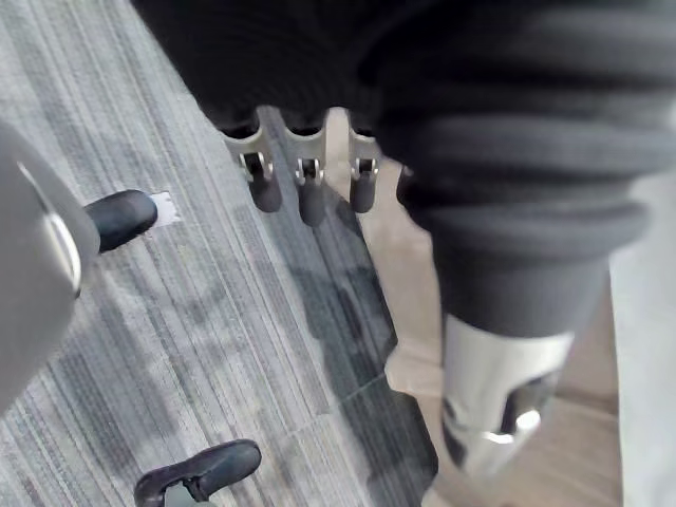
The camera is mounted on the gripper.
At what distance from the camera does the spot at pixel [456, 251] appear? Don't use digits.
Six centimetres
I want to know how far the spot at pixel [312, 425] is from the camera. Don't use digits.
Sixty-two centimetres
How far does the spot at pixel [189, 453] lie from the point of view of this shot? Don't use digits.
Fifty-two centimetres
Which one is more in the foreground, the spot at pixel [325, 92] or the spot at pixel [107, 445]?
The spot at pixel [325, 92]
